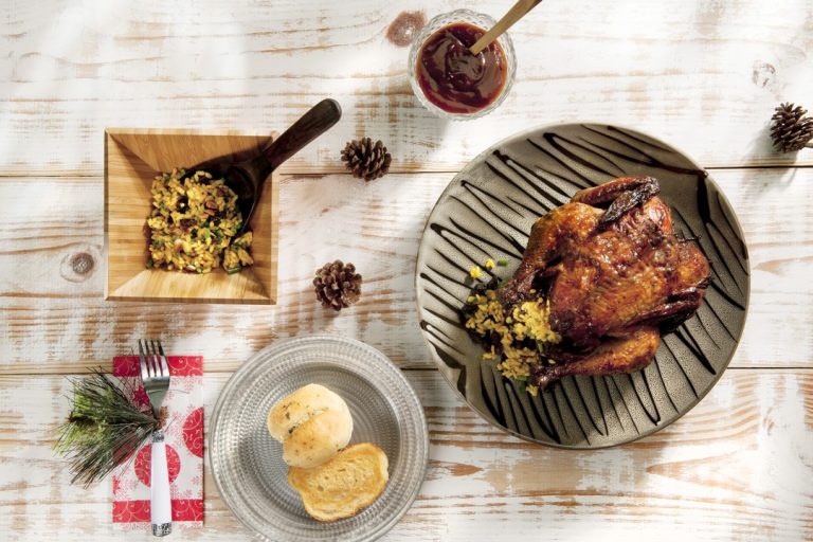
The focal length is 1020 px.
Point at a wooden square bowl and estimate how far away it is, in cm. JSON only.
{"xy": [137, 204], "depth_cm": 97.5}
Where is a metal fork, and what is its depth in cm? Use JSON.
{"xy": [158, 450], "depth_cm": 102.9}
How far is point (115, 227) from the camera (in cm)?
94.9
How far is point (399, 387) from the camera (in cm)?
102.1
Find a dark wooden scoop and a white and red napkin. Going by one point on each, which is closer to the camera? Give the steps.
Dark wooden scoop: pixel (270, 157), depth: about 94.9 cm
White and red napkin: pixel (177, 449), depth: about 105.3 cm
Depths: 94.9 < 105.3
Closer to the camera: dark wooden scoop
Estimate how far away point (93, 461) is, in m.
1.024
